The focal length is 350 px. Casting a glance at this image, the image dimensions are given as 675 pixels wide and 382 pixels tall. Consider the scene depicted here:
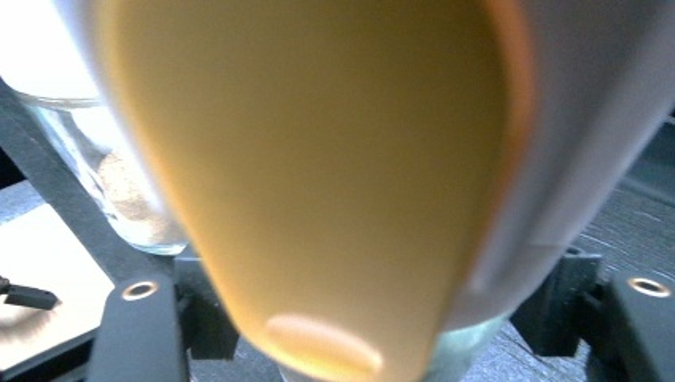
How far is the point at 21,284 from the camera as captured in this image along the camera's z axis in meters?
0.376

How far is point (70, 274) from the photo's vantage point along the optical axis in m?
0.386

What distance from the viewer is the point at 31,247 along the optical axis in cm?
41.2

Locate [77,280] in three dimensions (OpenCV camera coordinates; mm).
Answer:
(-287, 100, 380)

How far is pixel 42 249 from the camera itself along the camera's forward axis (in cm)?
41.0

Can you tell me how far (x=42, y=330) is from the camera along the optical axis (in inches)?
13.41

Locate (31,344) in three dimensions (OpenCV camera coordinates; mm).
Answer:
(-293, 147, 330)

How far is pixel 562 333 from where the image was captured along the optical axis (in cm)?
7.5

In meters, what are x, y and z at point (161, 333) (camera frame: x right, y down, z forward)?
(-0.029, 0.024, 0.057)

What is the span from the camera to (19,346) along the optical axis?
0.329 m

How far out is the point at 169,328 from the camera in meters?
0.058

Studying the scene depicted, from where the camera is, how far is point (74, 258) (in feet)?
1.313
